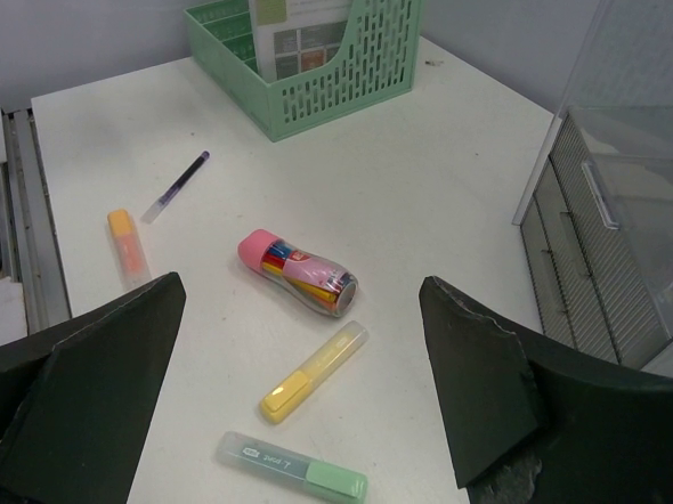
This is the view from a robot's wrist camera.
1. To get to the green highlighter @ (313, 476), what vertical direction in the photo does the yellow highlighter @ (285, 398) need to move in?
Down.
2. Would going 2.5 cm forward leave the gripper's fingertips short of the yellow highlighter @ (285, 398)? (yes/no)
Yes.
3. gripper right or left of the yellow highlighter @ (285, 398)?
Right.
